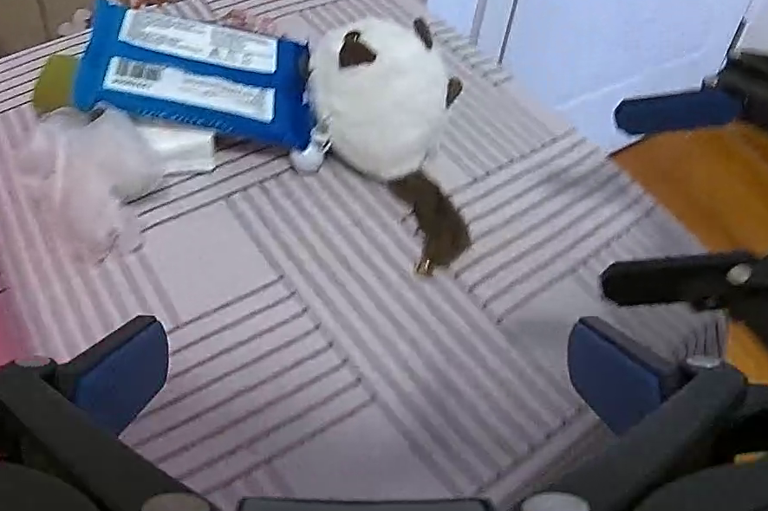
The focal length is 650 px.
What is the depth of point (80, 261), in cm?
30.0
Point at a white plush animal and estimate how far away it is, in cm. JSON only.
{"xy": [384, 92], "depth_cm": 32.4}
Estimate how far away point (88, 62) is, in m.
0.318
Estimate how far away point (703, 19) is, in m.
1.157
